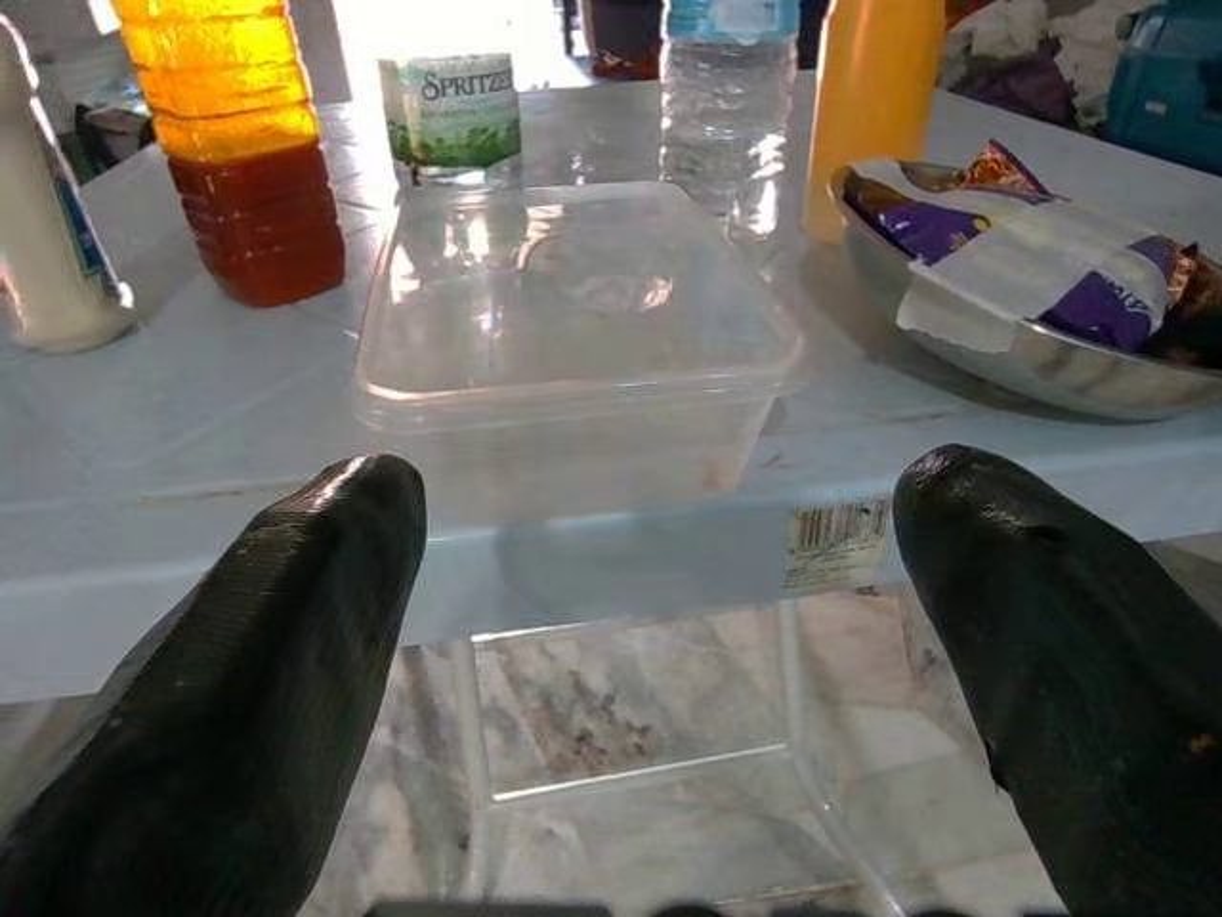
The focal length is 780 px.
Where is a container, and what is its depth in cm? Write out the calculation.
Position in the image: (218, 67)
Edge pixels: (170, 161), (314, 116)
Size in the image = sqrt((314 - 170)^2 + (161 - 116)^2) = 151 px
True size ≈ 6.2 cm
Distance = focal length * true size / size in the image = 780 * 6.2 / 151 = 32.0 cm
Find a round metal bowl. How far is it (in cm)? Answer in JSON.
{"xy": [1062, 371], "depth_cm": 23.2}
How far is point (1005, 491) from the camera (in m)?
0.083
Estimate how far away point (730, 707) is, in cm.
104.0
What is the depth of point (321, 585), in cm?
6.9
